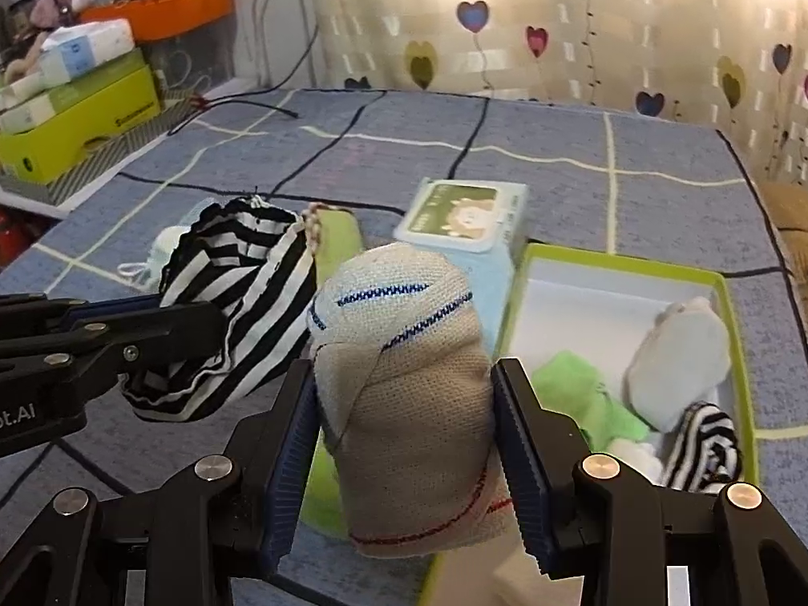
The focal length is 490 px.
Depth-wise, of the beige sock at (396, 345) and the beige cloth at (793, 208), the nearer is the beige sock.
In camera coordinates, the green box at (40, 154) has a depth of 56 centimeters.
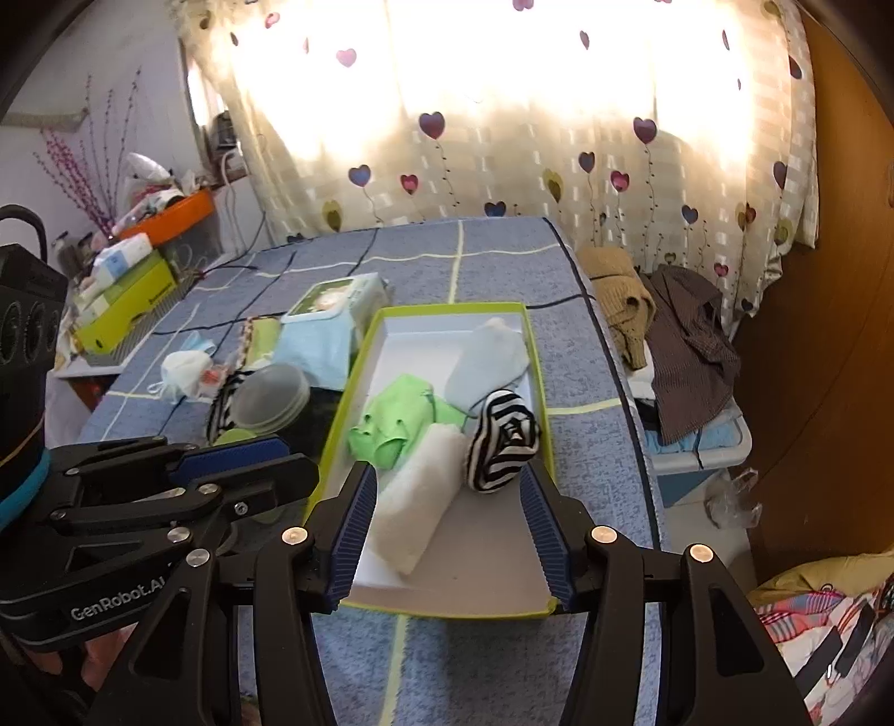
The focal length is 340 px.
Depth-wise, of the green cloth at (383, 422) and the white cloth at (411, 507), the nearer is the white cloth.
In camera coordinates, the striped sock roll at (507, 434) has a depth of 22 centimeters.
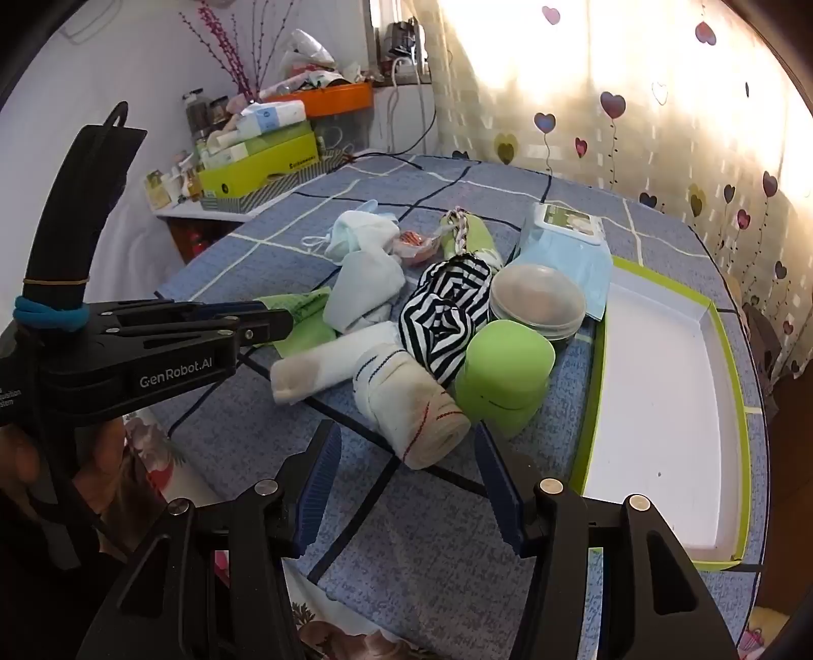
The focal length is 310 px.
Depth-wise, of the stitched roll at (421, 422) and the striped cloth at (447, 308), the nearer is the stitched roll.
